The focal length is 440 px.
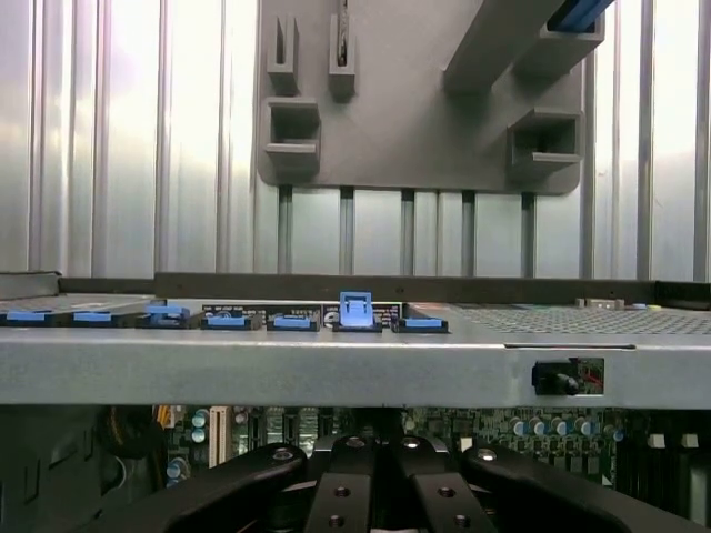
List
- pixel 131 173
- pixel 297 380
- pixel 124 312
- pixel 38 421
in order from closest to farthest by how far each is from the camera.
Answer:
pixel 297 380 → pixel 124 312 → pixel 38 421 → pixel 131 173

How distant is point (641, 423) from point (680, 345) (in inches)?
7.25

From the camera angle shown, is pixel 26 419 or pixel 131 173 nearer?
pixel 26 419

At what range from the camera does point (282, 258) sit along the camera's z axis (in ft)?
0.918

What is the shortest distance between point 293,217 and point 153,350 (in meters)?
0.179

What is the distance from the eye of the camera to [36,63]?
0.885 feet

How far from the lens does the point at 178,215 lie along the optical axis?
0.276 metres

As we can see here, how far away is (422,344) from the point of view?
0.115m

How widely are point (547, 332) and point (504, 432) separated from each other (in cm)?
14.6

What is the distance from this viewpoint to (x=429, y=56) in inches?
11.04

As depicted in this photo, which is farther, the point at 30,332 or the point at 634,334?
the point at 634,334

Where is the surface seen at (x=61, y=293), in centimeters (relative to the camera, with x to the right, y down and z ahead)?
(-18.1, 1.4, 26.8)

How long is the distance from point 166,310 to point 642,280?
0.294 meters

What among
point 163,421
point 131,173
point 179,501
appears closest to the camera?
point 179,501

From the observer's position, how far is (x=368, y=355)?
0.372ft

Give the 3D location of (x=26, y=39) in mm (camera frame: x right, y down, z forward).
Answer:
(-205, -145, 270)

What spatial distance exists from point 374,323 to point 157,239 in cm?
18.9

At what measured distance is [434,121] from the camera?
0.281 meters

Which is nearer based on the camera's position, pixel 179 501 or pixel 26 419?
pixel 179 501

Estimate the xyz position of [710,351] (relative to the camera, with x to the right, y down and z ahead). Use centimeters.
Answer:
(9.6, 2.2, 11.7)

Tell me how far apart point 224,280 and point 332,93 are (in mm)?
136

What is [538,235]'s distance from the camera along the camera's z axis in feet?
0.942

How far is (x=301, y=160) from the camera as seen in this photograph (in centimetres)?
25.2
